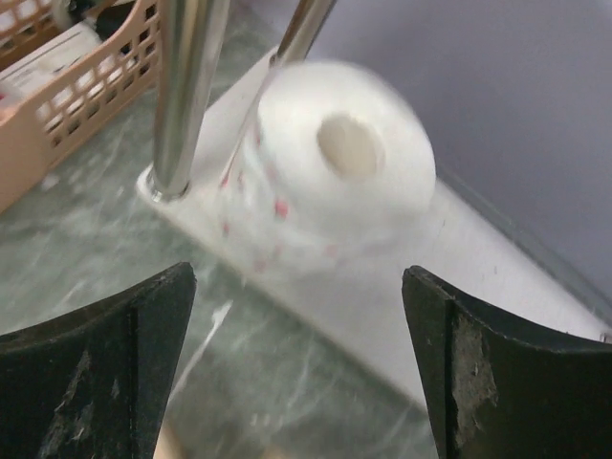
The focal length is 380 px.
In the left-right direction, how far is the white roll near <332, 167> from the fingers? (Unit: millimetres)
The side offset from the fingertips to the white roll near <332, 167> works out to 13 millimetres to the right.
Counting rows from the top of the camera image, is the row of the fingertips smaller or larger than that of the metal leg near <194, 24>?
The row number is larger for the fingertips.
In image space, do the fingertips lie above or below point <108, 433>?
The fingertips appear above point <108, 433> in the picture.
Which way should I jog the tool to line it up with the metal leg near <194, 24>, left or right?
With respect to the fingers, the metal leg near <194, 24> is located on the left.
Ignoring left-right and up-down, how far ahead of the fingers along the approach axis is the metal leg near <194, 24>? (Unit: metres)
The gripper's remaining advance to be level with the metal leg near <194, 24> is 0.065 metres.
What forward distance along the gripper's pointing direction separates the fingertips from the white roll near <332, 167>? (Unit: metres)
The forward offset of the white roll near <332, 167> from the gripper's fingertips along the gripper's axis is 0.066 metres.
